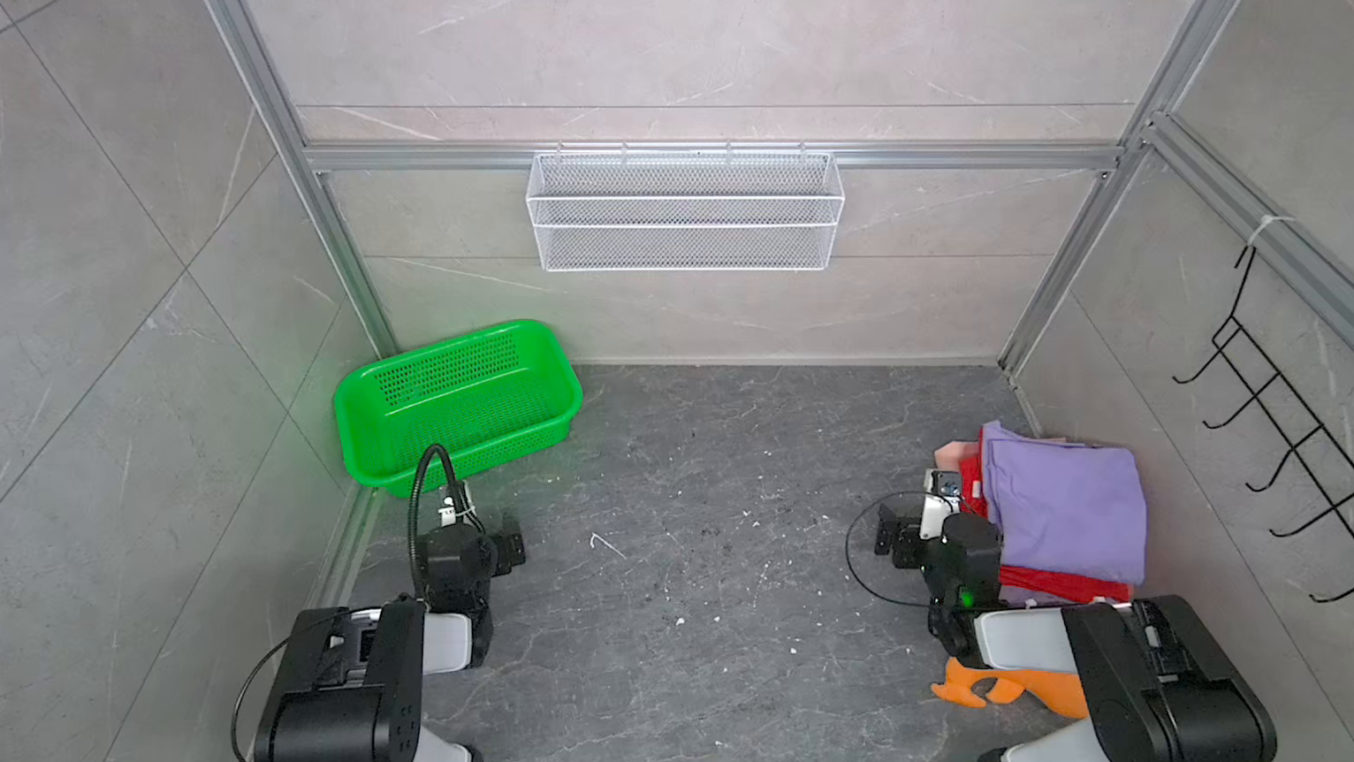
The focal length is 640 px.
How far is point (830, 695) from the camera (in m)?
0.850
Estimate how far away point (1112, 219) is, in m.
1.001
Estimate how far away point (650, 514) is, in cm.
102.3
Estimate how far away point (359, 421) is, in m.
1.110
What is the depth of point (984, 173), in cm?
97.6
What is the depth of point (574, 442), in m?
1.118
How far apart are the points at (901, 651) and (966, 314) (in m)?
0.632
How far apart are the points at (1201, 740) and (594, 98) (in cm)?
92.9
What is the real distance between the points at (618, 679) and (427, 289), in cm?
73.4
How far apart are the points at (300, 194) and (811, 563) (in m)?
0.940
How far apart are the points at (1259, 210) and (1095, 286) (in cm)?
33.2
